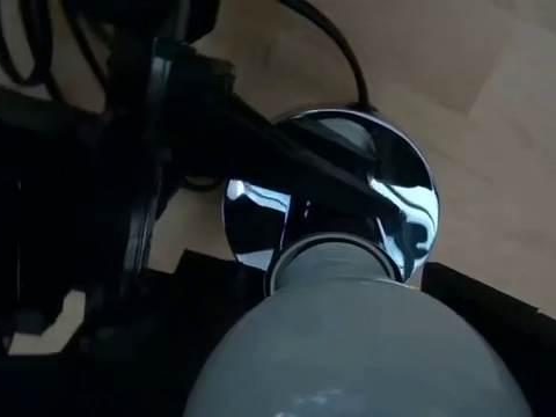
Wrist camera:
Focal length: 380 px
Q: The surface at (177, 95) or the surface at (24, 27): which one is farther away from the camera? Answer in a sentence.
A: From the camera's viewpoint, the farther of the surface at (177, 95) and the surface at (24, 27) is the surface at (24, 27).
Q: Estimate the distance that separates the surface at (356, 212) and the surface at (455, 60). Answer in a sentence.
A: The surface at (455, 60) lies at a distance from the surface at (356, 212) of about 8.5 cm.
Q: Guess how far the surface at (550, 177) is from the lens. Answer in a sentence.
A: From where the picture was taken, the surface at (550, 177) is about 16.6 cm away.
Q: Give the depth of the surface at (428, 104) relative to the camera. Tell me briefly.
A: The surface at (428, 104) sits 16.3 cm from the camera.
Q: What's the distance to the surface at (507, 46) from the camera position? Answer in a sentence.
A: The picture puts the surface at (507, 46) at a depth of 15.0 cm.
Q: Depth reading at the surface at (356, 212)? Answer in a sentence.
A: The z-distance from the camera to the surface at (356, 212) is 12.7 cm.
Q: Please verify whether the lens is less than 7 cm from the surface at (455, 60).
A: No.
